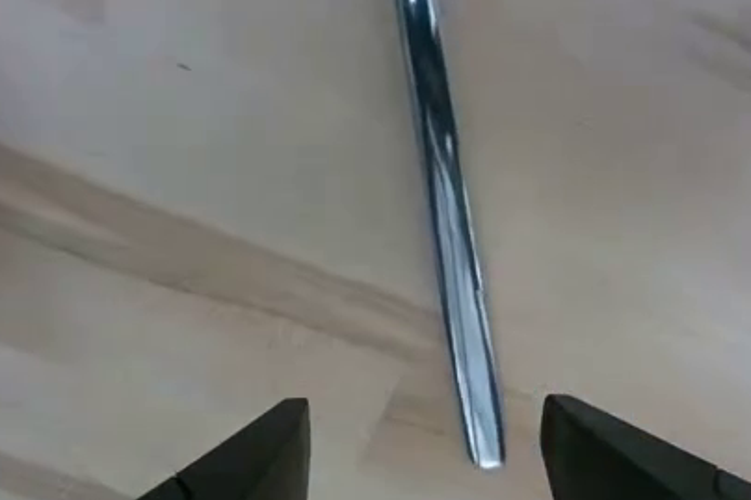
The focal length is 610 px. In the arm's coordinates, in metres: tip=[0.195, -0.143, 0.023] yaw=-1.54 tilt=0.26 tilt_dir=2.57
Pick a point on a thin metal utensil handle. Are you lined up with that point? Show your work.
Thin metal utensil handle: pixel (452, 257)
Spot straight below the gripper: (449, 330)
Offset right in the image ≈ 0.000 m
Offset up in the image ≈ 0.018 m
Image right, in the arm's axes = (cos(yaw), sin(yaw)) = (cos(-1.54), sin(-1.54)) = (0.031, -1.000)
Image up, in the arm's axes = (-sin(yaw), cos(yaw)) = (1.000, 0.031)
Move = offset right * image right + offset up * image up = 0.000 * (0.031, -1.000) + 0.018 * (1.000, 0.031) = (0.018, 0.001) m
Goal = tip + move = (0.195, -0.143) + (0.018, 0.001) = (0.213, -0.142) m
Distance to move = sqrt(0.018^2 + 0.001^2) = 0.018 m
Lined up (within 0.02 m)? 0.018 < 0.02, so yes
